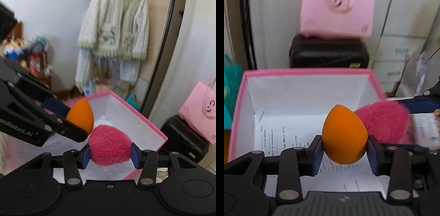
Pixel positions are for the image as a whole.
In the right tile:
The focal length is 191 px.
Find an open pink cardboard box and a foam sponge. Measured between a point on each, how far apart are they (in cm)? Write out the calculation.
Open pink cardboard box: at (239, 101), depth ~ 22.6 cm
Foam sponge: at (344, 134), depth ~ 13.5 cm
Gap across the image ~ 14.0 cm
Depth gap = 22.6 - 13.5 = 9.1 cm
Distance = sqrt(gap across the image**2 + depth gap**2) = sqrt(14.0**2 + 9.1**2) = 16.7 cm
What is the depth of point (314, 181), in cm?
26.8
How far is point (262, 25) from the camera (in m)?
0.828
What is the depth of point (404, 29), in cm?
104.2
